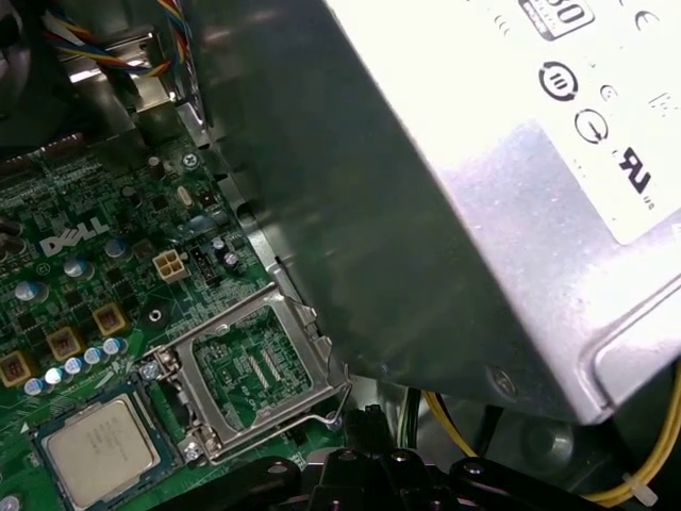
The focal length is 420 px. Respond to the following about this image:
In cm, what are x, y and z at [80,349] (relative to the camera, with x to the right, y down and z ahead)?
(-10.1, 3.4, 16.1)

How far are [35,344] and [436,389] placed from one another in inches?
6.25

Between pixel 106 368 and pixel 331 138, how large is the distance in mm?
145

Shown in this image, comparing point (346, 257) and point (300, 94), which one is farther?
point (346, 257)

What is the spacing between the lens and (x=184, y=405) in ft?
0.548

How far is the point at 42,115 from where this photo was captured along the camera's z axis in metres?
0.124

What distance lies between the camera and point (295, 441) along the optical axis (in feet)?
0.579

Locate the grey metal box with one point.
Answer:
(479,192)

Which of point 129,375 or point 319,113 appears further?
point 129,375

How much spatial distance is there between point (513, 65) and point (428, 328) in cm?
4.7

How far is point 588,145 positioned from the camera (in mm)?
60

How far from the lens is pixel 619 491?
5.02 inches

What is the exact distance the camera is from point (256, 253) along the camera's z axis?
0.191m

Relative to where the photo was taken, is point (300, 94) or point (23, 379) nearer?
point (300, 94)

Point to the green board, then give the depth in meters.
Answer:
(64,277), 0.172 meters

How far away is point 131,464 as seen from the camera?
6.26 inches

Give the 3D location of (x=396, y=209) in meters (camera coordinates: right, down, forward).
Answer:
(0.009, -0.008, 0.069)

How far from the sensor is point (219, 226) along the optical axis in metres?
0.189

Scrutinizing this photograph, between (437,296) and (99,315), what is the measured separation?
14.9 cm
